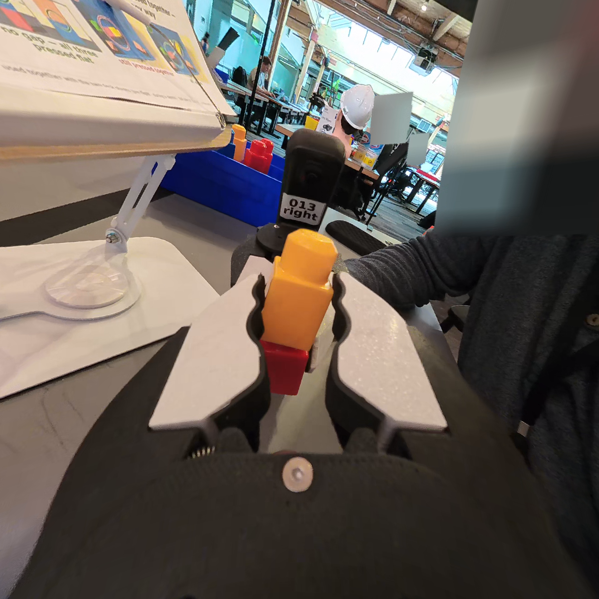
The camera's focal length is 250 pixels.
pixel x=51, y=233 or pixel x=362, y=331 nearer camera: pixel x=362, y=331
pixel x=250, y=155 depth estimate (m): 0.45
estimated depth of pixel x=222, y=2 (m): 4.95
farther from lens, pixel x=288, y=313 or pixel x=31, y=467: pixel x=31, y=467
pixel x=561, y=507 range from camera (m): 0.24
